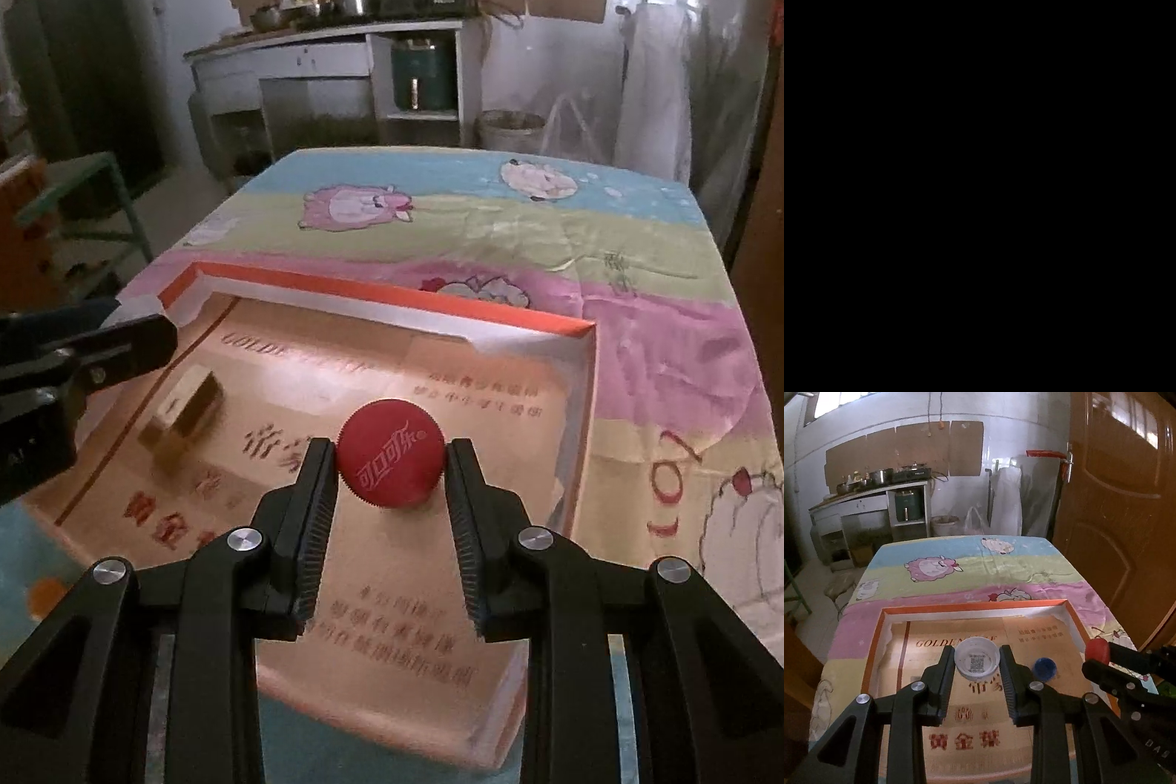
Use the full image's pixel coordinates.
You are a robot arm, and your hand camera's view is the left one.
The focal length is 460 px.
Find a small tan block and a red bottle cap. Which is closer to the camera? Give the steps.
Small tan block: pixel (184, 411), depth ≈ 24.1 cm
Red bottle cap: pixel (390, 453), depth ≈ 11.2 cm
Compare the depths: 11.2 < 24.1
Answer: red bottle cap
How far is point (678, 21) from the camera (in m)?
0.827
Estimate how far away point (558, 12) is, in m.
1.467
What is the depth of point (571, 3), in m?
1.421
